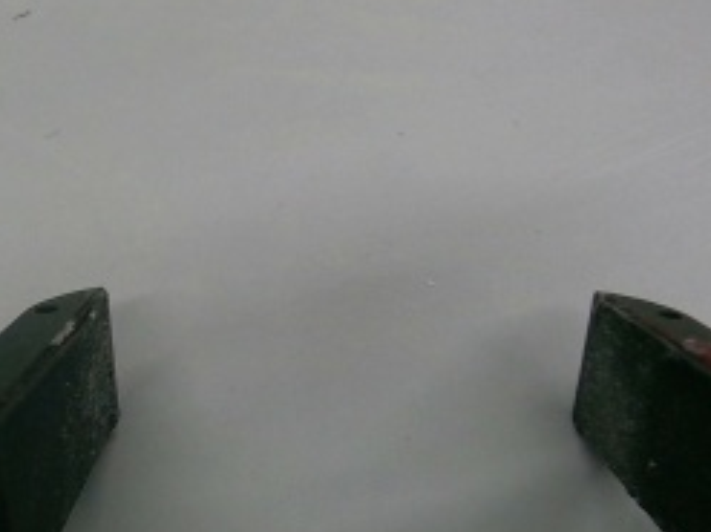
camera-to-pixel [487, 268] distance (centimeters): 12.4
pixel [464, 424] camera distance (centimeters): 10.9
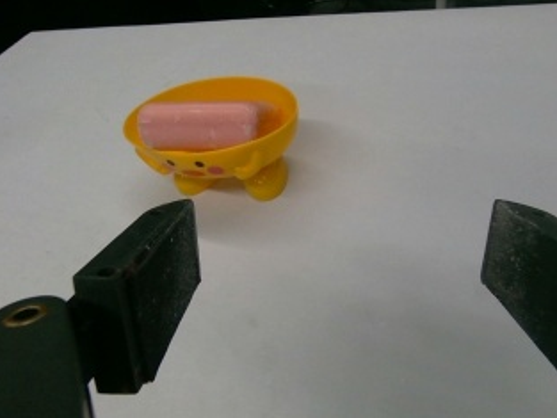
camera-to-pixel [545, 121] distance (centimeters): 23.8
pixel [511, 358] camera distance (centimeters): 16.6
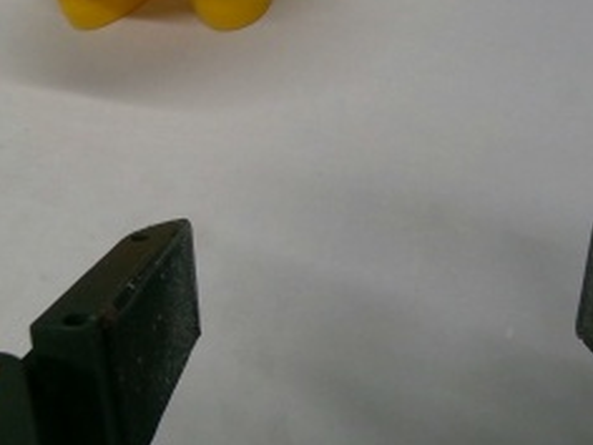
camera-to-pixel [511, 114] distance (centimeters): 14.9
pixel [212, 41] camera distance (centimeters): 19.9
